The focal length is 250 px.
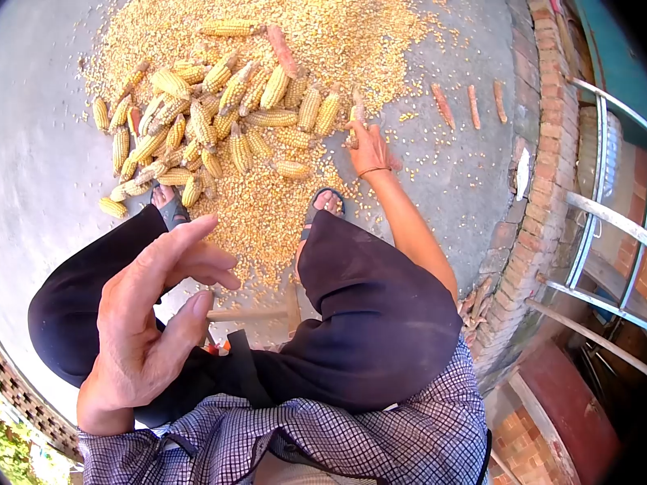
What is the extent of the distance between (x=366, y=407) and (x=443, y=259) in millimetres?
237

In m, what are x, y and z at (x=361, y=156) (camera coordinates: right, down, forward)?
(0.076, -0.168, 0.466)

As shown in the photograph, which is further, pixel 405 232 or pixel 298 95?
pixel 298 95

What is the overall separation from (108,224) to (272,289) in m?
0.542

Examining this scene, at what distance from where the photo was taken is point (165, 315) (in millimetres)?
690

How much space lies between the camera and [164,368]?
10.8cm

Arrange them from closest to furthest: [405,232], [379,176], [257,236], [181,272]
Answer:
[181,272] < [405,232] < [379,176] < [257,236]

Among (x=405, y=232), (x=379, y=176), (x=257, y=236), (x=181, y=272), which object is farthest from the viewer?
(x=257, y=236)

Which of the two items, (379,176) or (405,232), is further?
(379,176)

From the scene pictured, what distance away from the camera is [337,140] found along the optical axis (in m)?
0.552

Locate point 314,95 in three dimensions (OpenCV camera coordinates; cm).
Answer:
(-1.4, -30.8, 45.9)

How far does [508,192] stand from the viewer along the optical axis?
28.15 inches

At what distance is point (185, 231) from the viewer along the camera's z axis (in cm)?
11.4

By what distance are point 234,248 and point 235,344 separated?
0.319m

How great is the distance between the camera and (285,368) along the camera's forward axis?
33.0 cm

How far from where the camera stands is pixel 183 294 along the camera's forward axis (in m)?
0.655

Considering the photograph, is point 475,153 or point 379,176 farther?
point 475,153

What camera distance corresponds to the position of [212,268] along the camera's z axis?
15.4 centimetres

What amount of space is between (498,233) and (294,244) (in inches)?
30.77

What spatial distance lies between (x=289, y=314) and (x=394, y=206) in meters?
0.353

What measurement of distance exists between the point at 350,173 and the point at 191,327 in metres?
0.544

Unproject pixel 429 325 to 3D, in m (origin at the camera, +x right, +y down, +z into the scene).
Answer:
(0.090, 0.069, 0.188)

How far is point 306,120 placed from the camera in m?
0.496
